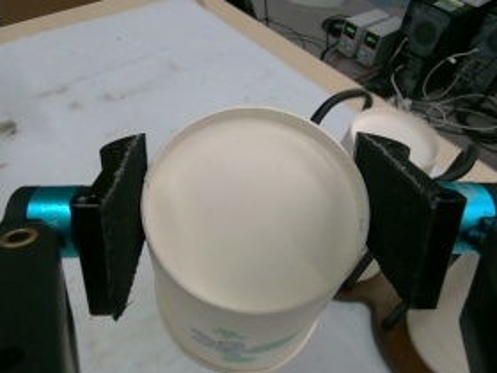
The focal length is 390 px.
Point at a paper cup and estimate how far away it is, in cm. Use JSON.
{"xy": [254, 206], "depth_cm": 9.6}
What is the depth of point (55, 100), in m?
0.441
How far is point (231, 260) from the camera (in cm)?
8.9
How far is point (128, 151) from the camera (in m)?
0.094
